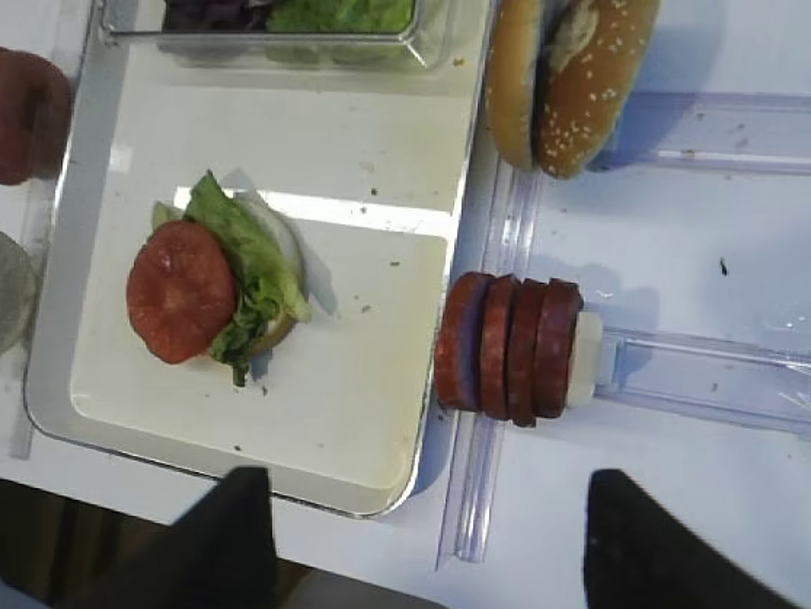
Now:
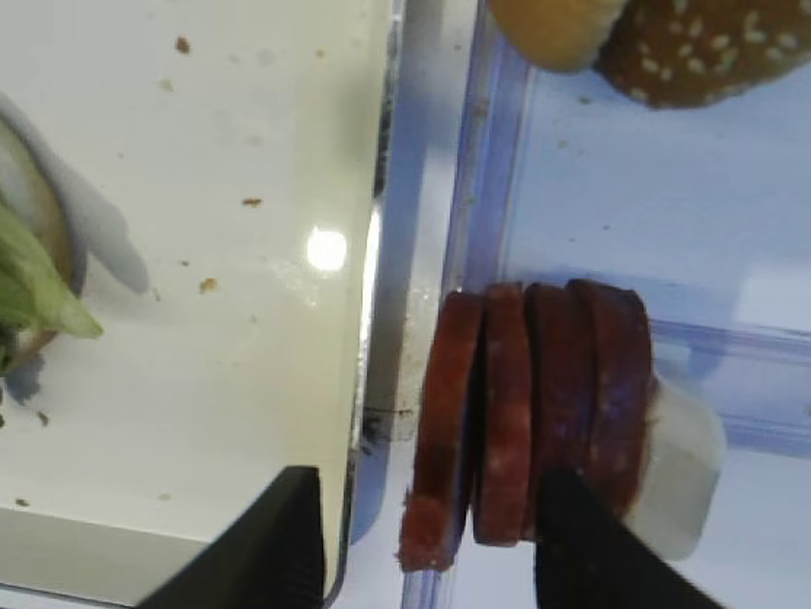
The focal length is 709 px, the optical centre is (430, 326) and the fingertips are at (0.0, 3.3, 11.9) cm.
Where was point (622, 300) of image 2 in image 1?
[565, 281]
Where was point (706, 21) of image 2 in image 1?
[560, 127]
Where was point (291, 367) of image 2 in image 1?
[403, 357]
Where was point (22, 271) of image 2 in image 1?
[281, 280]
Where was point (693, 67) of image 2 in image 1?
[562, 148]
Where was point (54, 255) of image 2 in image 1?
[295, 284]
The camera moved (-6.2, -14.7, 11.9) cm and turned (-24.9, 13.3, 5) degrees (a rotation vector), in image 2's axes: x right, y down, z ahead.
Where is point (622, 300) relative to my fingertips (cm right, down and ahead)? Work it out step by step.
Match in image 1: (565, 281)
Lens distortion: small
Corrected for the turn = (565, 281) rotated by (24.9, -13.3, -5) degrees = (383, -63)
Disparity in y = -63 - 300 = -363 px
Pixels from centre = -63 - 326 = -389 px
Depth = (focal length * move down - pixels from centre * move ahead) / disparity = (709 * (-14.7) - (-389) * 11.9) / (-363) = (-10422.3 - (-4629.1)) / (-363) = -5793.2 / (-363) = 16.0 cm
Right of the camera = (x - centre x) * depth / focal length = (622 - 430) * 16.0 / 709 = 4.3 cm
Down from the camera = (y - centre y) * depth / focal length = (300 - 326) * 16.0 / 709 = -0.6 cm
Offset = (right, down, depth) - fingertips = (4.3, -0.6, 16.0) - (0.0, 3.3, 11.9) = (4.3, -3.9, 4.1) cm
Between the fingers? no
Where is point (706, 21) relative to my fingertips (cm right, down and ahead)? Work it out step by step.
Match in image 1: (560, 127)
Lens distortion: small
Corrected for the turn = (560, 127) rotated by (24.9, -13.3, -5) degrees = (365, -282)
Disparity in x = 365 - 706 = -341 px
Pixels from centre = 365 - 430 = -65 px
Depth = (focal length * move right - pixels from centre * move ahead) / disparity = (709 * (-6.2) - (-65) * 11.9) / (-341) = (-4395.8 - (-773.5)) / (-341) = -3622.3 / (-341) = 10.6 cm
Right of the camera = (x - centre x) * depth / focal length = (706 - 430) * 10.6 / 709 = 4.1 cm
Down from the camera = (y - centre y) * depth / focal length = (21 - 326) * 10.6 / 709 = -4.6 cm
Offset = (right, down, depth) - fingertips = (4.1, -4.6, 10.6) - (0.0, 3.3, 11.9) = (4.1, -7.9, -1.3) cm
Between the fingers? no
